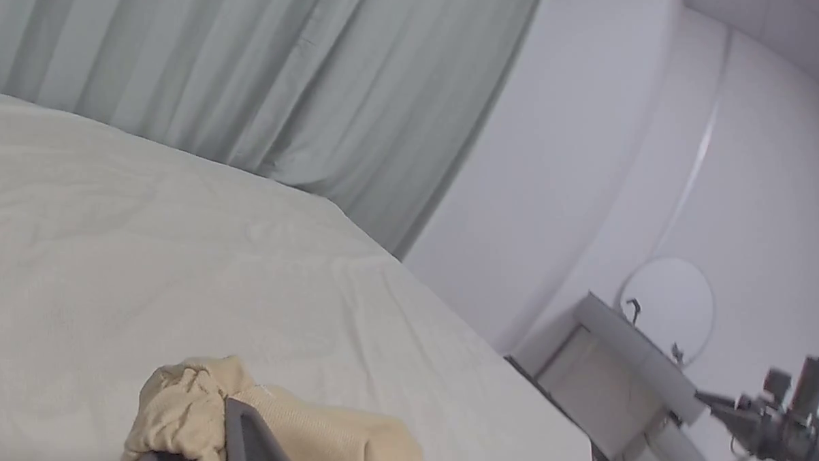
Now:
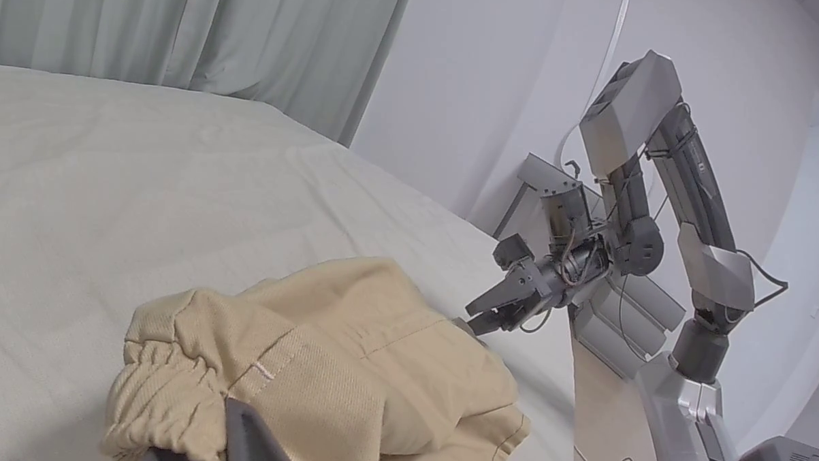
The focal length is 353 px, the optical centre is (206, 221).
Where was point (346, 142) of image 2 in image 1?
[402, 255]
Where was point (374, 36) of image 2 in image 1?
[449, 149]
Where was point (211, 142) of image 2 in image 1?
[258, 241]
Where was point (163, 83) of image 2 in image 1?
[231, 163]
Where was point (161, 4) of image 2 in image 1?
[244, 87]
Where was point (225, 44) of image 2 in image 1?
[299, 136]
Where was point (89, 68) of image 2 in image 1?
[164, 135]
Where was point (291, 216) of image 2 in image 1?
[315, 343]
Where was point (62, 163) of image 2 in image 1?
[103, 241]
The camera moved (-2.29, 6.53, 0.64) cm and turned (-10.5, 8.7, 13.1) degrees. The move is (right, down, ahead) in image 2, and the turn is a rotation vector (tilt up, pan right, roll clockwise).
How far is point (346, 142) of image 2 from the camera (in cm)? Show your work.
In image 1: (402, 255)
Lens distortion: too large to triangulate
Depth by eye ≈ 214.2 cm
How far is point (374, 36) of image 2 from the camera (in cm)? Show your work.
In image 1: (449, 149)
Lens distortion: too large to triangulate
Depth by eye ≈ 175.3 cm
